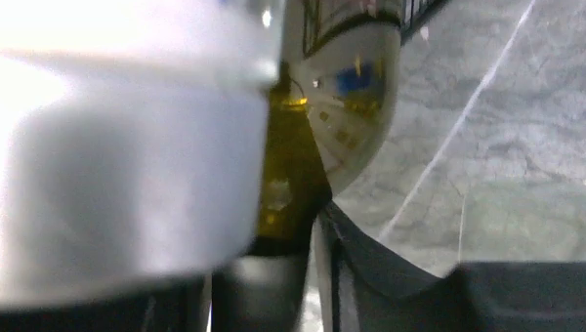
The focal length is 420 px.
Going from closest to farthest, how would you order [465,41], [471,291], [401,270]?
[471,291], [401,270], [465,41]

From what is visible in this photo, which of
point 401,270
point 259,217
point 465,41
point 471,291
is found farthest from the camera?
point 465,41

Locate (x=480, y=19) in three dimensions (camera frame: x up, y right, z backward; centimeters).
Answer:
(6.4, 8.1, -18.3)

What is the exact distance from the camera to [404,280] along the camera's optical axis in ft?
0.249

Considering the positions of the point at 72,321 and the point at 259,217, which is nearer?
the point at 72,321

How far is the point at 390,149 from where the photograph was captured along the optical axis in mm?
191

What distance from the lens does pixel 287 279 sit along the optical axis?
120mm

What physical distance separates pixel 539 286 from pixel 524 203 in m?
0.180

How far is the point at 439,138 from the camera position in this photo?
19.0 centimetres

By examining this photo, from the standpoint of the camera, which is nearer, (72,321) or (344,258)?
(72,321)

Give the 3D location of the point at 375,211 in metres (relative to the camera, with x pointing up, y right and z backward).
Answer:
(-0.021, 0.037, -0.194)

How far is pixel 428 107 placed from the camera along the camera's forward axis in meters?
0.188

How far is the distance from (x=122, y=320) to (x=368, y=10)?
76 millimetres

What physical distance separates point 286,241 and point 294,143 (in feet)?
0.103

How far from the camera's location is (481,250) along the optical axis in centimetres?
19.5

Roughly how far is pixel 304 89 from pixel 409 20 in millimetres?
115

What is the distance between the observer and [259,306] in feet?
0.390

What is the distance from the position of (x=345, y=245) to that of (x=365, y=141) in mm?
26

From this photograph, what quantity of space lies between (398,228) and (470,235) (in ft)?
0.106

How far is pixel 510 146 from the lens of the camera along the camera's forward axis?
0.620ft

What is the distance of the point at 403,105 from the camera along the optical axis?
0.189m

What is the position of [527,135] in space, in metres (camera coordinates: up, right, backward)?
(0.014, 0.104, -0.188)

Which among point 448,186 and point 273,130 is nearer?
point 273,130
